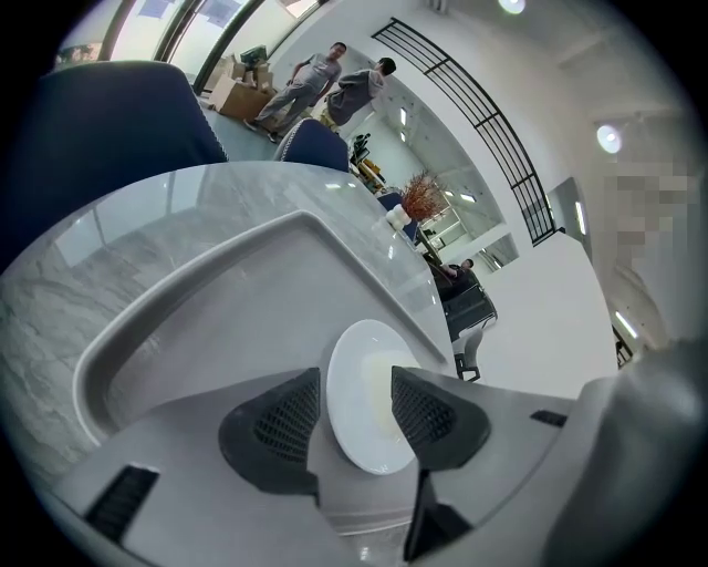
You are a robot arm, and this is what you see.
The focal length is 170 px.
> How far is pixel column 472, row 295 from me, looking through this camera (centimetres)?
261.8 cm from the camera.
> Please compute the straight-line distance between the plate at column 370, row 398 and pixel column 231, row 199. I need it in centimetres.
It comes to 24.0 cm.
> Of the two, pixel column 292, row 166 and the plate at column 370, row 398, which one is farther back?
I'd go with pixel column 292, row 166.
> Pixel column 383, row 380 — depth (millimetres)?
Somewhere near 139 mm.
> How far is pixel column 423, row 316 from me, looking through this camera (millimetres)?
382 mm or so.
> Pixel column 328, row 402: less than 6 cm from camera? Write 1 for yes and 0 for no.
0
